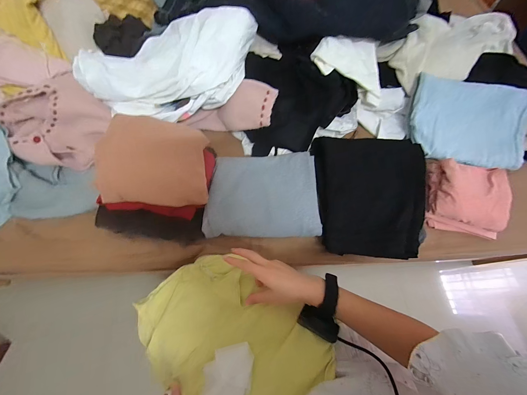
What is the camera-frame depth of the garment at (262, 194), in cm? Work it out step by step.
Opposite edges: (204, 208), (318, 208)
Real size across the view ~ 27.7 cm
Size in the image = 318 - 204 = 114 px
Focal length ~ 230 px
Distance = focal length * real size / size in the image = 230 * 27.7 / 114 = 55.9 cm
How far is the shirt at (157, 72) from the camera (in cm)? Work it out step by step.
Opposite edges: (82, 86), (257, 25)
Real size across the view ~ 47.2 cm
Size in the image = sqrt((257 - 82)**2 + (86 - 25)**2) = 185 px
Distance = focal length * real size / size in the image = 230 * 47.2 / 185 = 58.7 cm
